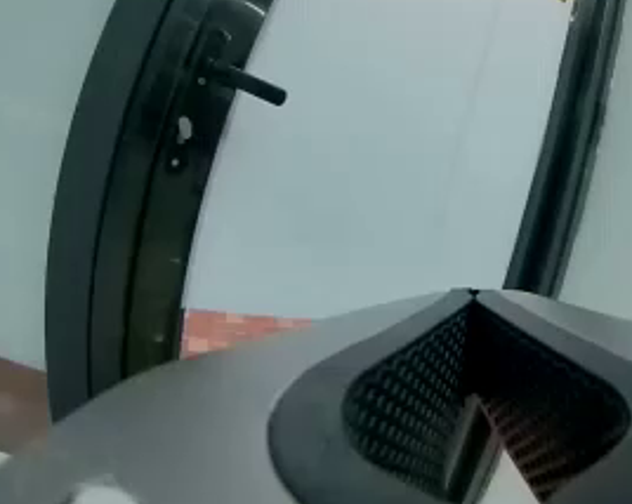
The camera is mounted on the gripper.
Given the spot at pixel <399, 133> and the handle at <251, 85>, return the one farther from the camera.
=> the spot at pixel <399, 133>
Determine the distance from the handle at <251, 85> to the spot at pixel <156, 243>. (Unit: centimetres) Roughly is fine. Write numbers in words.
=> twenty-seven centimetres
Work out how far the spot at pixel <397, 422> is from the camera's viewpoint. (Unit: centimetres) Roughly is fine. Write numbers in words.
=> nine centimetres
How far away does the spot at pixel <255, 182> sit from the point where this was shot (centimetres)? Roughly is fine. Write numbers in words.
=> fifty-eight centimetres
i need the depth for the spot at pixel <392, 201>
(Unit: centimetres) Roughly is fine. Write numbers in words.
=> sixty-four centimetres
Which is further into the scene, the spot at pixel <527, 175> or the spot at pixel <156, 243>?
=> the spot at pixel <527, 175>
How far away from the viewer does the spot at pixel <147, 281> sit (centimetres)? Roughly is fine. Write numbers in words.
=> fifty-nine centimetres
